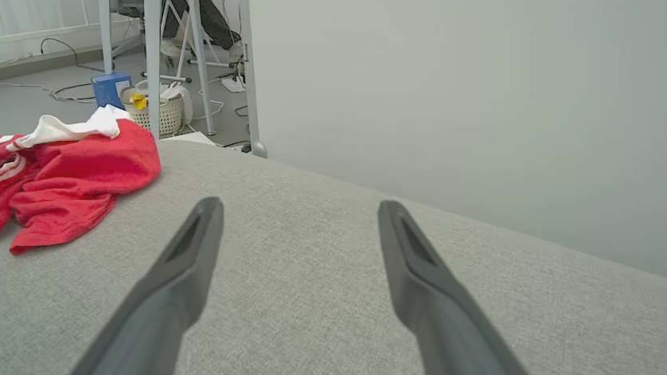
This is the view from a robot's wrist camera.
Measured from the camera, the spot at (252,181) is 0.430 metres away.
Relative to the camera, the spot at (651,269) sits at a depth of 0.487 metres.
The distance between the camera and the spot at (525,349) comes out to 0.246 metres.
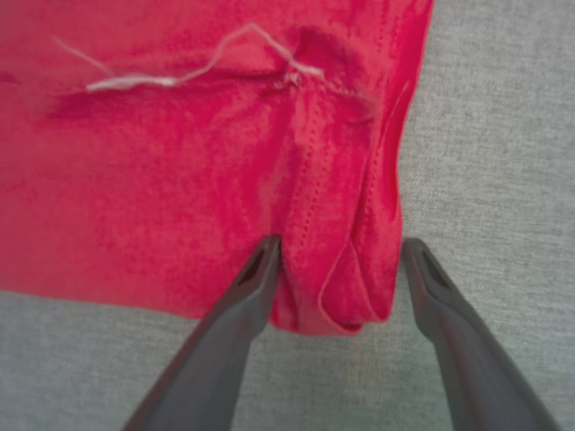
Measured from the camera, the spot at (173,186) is 0.104 metres away.
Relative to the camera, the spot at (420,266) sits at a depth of 0.082 metres.
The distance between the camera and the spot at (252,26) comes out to 0.099 metres.
